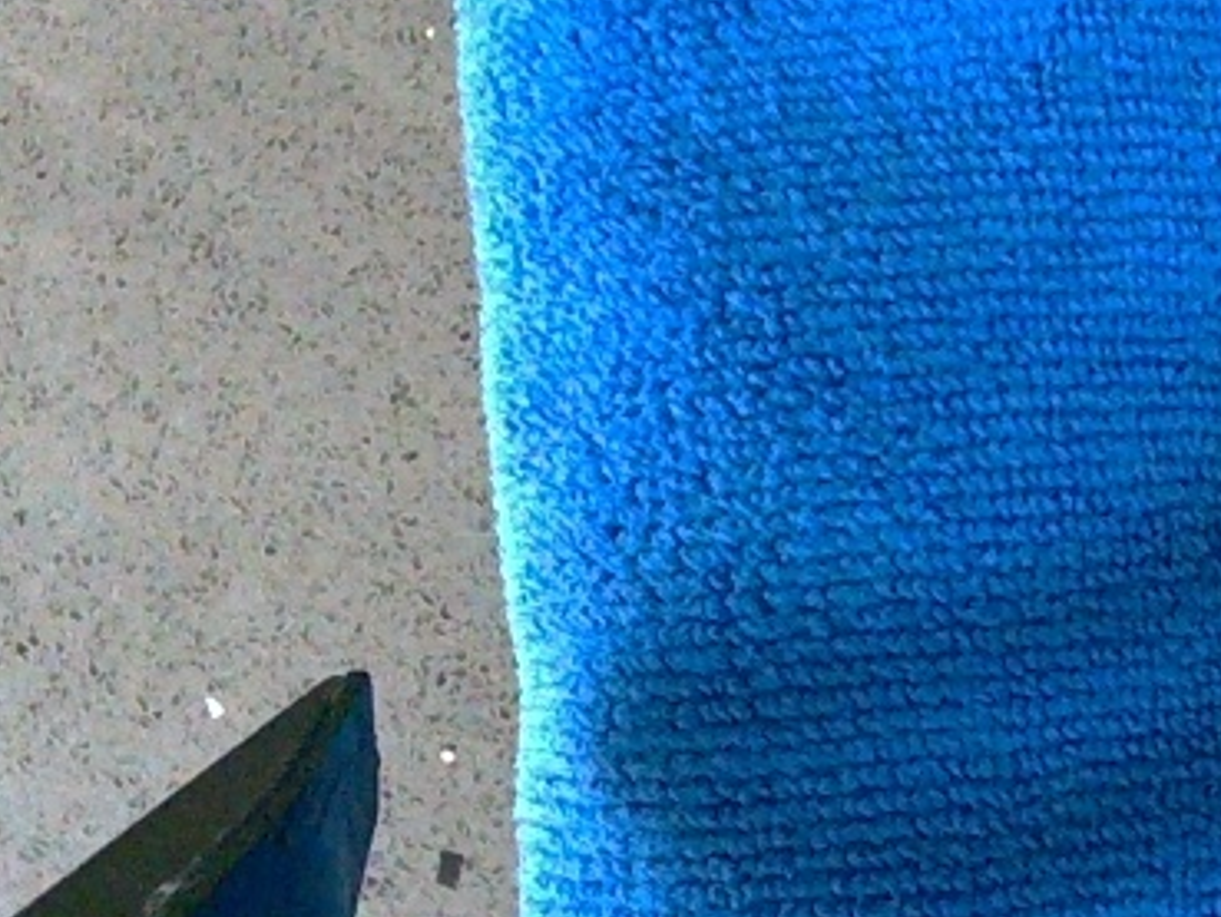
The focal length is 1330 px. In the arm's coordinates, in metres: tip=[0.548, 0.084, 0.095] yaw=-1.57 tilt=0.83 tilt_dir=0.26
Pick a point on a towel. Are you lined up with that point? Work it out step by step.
Towel: pixel (1007, 398)
Where the gripper would land if it went straight down: (893, 731)
Error right in the picture ≈ 0.009 m
Error up in the picture ≈ 0.027 m
Picture right, in the arm's axes = (cos(yaw), sin(yaw)) = (cos(-1.57), sin(-1.57)) = (0.001, -1.000)
Picture up, in the arm's axes = (-sin(yaw), cos(yaw)) = (1.000, 0.001)
Move = error right * picture right + error up * picture up = 0.009 * (0.001, -1.000) + 0.027 * (1.000, 0.001) = (0.027, -0.009) m
New position = tip + move = (0.548, 0.084) + (0.027, -0.009) = (0.575, 0.075) m
Distance to move = sqrt(0.027^2 + (-0.009)^2) = 0.028 m
Lined up (within 0.02 m)? 0.028 >= 0.02, so no
